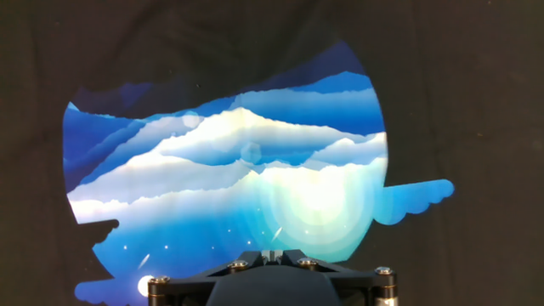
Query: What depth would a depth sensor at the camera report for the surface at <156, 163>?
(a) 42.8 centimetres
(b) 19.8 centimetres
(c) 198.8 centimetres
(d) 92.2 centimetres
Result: (a)
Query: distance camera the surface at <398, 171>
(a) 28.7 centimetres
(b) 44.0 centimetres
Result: (b)
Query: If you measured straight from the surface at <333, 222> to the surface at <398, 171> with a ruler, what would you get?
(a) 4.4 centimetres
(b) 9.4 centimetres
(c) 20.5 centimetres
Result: (b)
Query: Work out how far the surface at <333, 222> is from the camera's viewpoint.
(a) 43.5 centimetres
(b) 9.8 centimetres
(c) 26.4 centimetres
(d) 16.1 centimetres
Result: (a)
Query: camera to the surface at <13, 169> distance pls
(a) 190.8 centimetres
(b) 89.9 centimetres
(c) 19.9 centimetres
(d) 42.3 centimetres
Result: (d)
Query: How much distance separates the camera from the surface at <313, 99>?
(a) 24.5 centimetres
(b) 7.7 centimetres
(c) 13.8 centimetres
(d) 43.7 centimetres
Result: (d)
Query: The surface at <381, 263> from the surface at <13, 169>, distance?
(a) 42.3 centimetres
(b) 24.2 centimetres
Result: (a)
